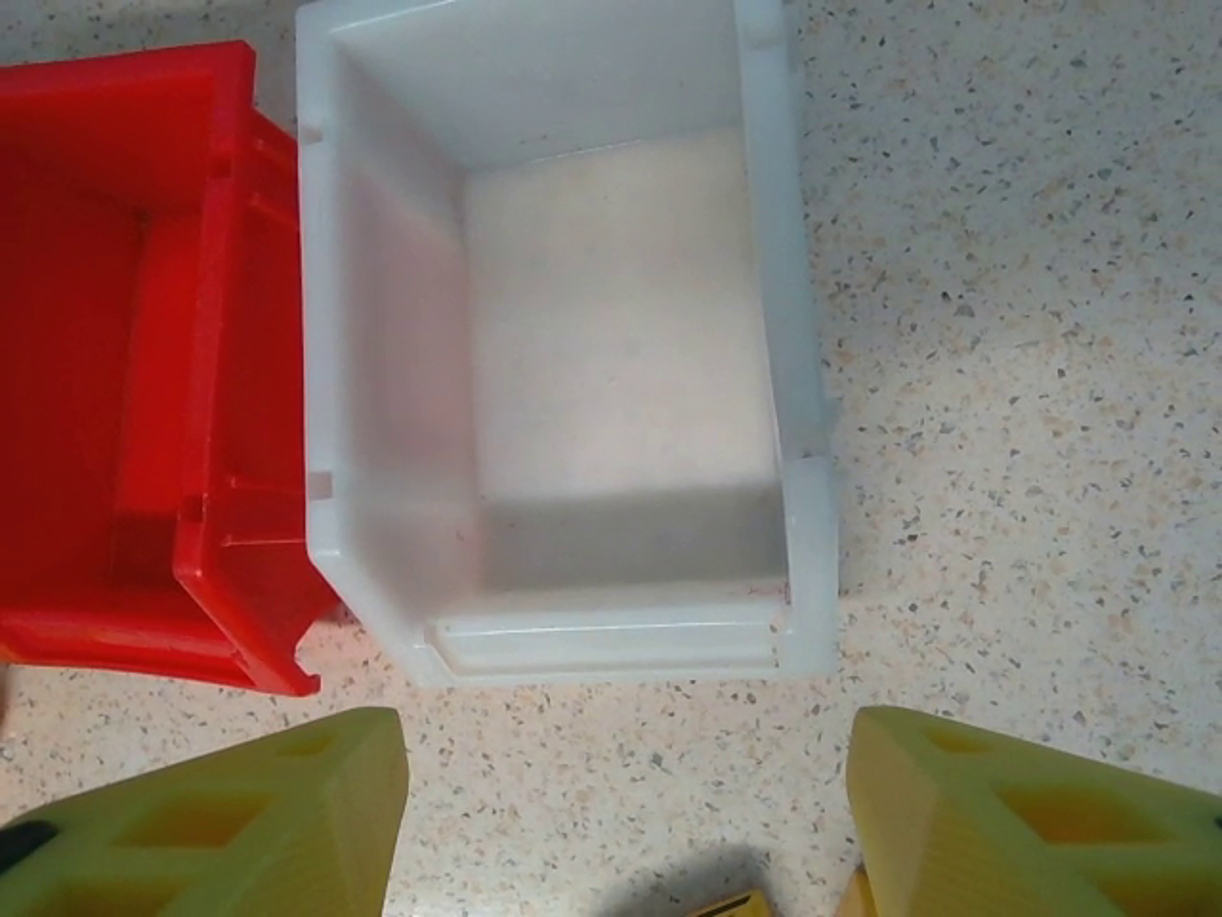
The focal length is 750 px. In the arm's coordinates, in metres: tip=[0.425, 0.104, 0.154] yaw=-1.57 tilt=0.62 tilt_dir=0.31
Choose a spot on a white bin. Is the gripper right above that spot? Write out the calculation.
White bin: pixel (566, 430)
Where the gripper would land: (708, 651)
Gap right in the image ≈ -0.049 m
Gap up in the image ≈ 0.066 m
Image right, in the arm's axes = (cos(yaw), sin(yaw)) = (cos(-1.57), sin(-1.57)) = (0.001, -1.000)
Image up, in the arm's axes = (-sin(yaw), cos(yaw)) = (1.000, 0.001)
Move = gap right × image right + gap up × image up = -0.049 × (0.001, -1.000) + 0.066 × (1.000, 0.001) = (0.066, 0.049) m
New position = tip + move = (0.425, 0.104) + (0.066, 0.049) = (0.491, 0.153) m
Length of the move = √(0.066² + 0.049²) = 0.082 m
Lined up (within 0.02 m)? 0.082 ≥ 0.02, so no
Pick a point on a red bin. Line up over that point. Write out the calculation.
Red bin: pixel (155, 558)
Where the gripper would land: (708, 651)
Gap right in the image ≈ -0.205 m
Gap up in the image ≈ 0.025 m
Image right, in the arm's axes = (cos(yaw), sin(yaw)) = (cos(-1.57), sin(-1.57)) = (0.001, -1.000)
Image up, in the arm's axes = (-sin(yaw), cos(yaw)) = (1.000, 0.001)
Move = gap right × image right + gap up × image up = -0.205 × (0.001, -1.000) + 0.025 × (1.000, 0.001) = (0.025, 0.205) m
New position = tip + move = (0.425, 0.104) + (0.025, 0.205) = (0.450, 0.309) m
Length of the move = √(0.025² + 0.205²) = 0.207 m
Lined up before moving (within 0.02 m)? 0.207 ≥ 0.02, so no
